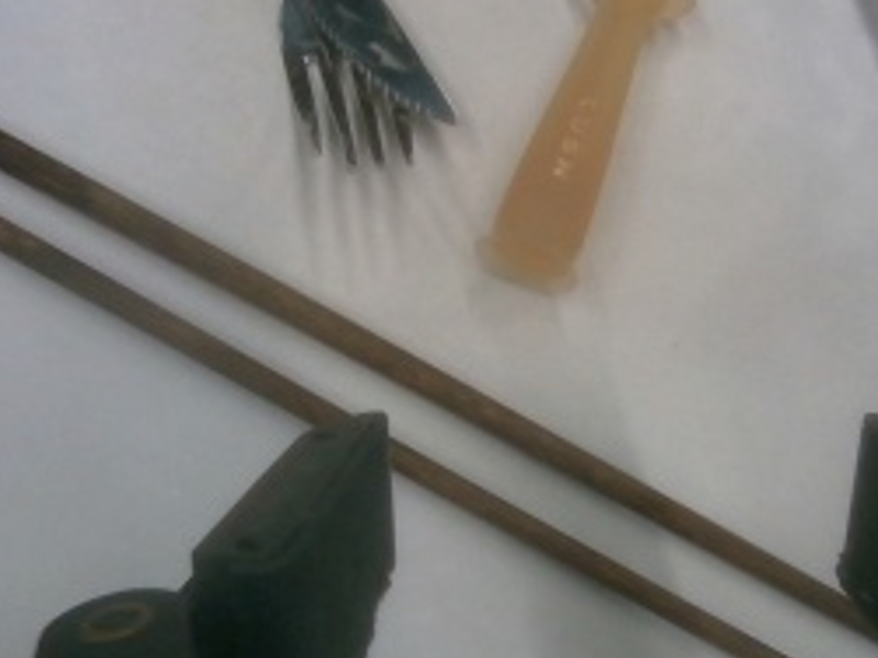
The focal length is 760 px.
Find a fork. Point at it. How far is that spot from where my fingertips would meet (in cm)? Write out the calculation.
Where the fingertips would meet: at (611, 454), depth ~ 11.2 cm
Fork: at (348, 54), depth ~ 16.3 cm
Forward = object depth - fingertip depth = 16.3 - 11.2 = 5.1 cm
Right of the fingertips ~ -5.2 cm
Down from the fingertips ~ -8.3 cm
Straight-line distance = sqrt(forward**2 + right**2 + down**2) = sqrt(5.1**2 + (-5.2)**2 + (-8.3)**2) = 11.0 cm
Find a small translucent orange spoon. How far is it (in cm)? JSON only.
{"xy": [529, 250], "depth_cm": 14.7}
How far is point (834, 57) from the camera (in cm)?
17.9
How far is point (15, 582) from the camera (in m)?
0.137
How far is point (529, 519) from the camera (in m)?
0.149
